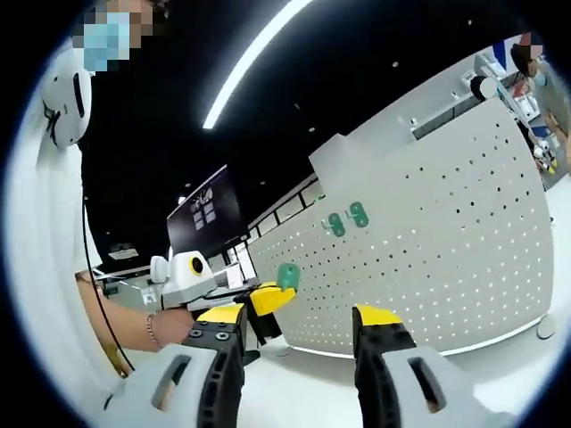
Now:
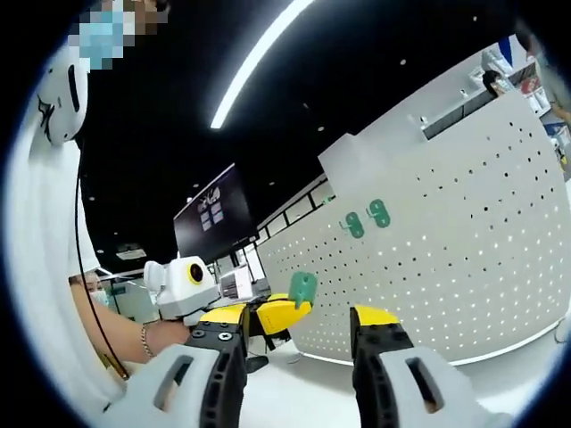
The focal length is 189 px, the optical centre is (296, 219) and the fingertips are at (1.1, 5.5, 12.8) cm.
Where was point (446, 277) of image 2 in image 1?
[422, 273]
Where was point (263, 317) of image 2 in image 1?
[256, 302]
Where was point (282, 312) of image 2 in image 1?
[271, 298]
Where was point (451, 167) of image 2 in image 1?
[438, 166]
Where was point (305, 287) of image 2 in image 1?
[290, 275]
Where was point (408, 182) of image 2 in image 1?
[396, 180]
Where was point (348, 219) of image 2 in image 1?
[331, 219]
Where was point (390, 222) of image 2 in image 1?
[368, 222]
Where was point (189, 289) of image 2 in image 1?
[191, 279]
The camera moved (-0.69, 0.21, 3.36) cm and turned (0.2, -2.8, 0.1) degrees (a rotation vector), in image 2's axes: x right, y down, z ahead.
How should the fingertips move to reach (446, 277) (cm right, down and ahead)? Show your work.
In image 1: (422, 273)
Lens distortion: too large to triangulate
Estimated depth: about 19.7 cm
Right of the camera: about 21.5 cm
Down from the camera: about 8.4 cm
Offset = (right, down, depth) - fingertips = (21.5, 8.4, 19.7) - (1.1, 5.5, 12.8) = (20.4, 2.9, 6.9) cm
Between the fingers? no
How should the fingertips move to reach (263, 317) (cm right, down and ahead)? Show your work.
In image 1: (256, 302)
Lens distortion: too large to triangulate
Estimated depth: about 15.6 cm
Right of the camera: about -3.0 cm
Down from the camera: about 9.1 cm
Offset = (right, down, depth) - fingertips = (-3.0, 9.1, 15.6) - (1.1, 5.5, 12.8) = (-4.1, 3.6, 2.8) cm
Between the fingers? no
